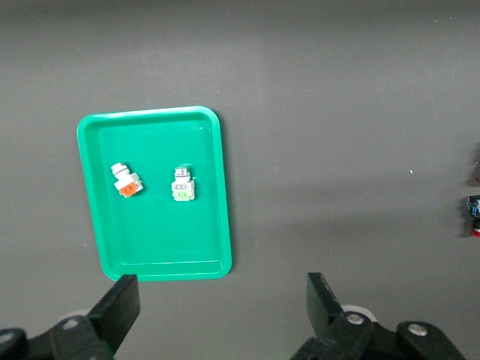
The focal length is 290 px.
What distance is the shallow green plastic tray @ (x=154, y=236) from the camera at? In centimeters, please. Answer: Depth: 59.0 cm.
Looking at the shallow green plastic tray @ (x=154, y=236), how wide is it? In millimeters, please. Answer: Around 264 mm across.
